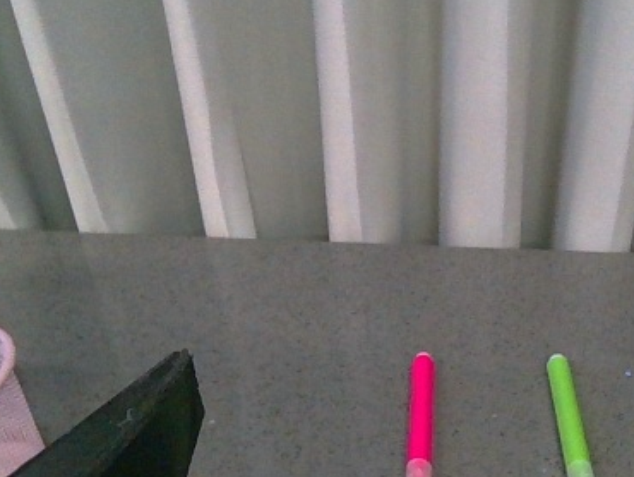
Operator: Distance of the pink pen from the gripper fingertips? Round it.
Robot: 0.36 meters
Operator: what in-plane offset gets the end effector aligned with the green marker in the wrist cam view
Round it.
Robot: 0.09 meters to the right, then 0.26 meters down
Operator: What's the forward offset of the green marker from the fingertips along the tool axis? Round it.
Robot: 0.22 meters
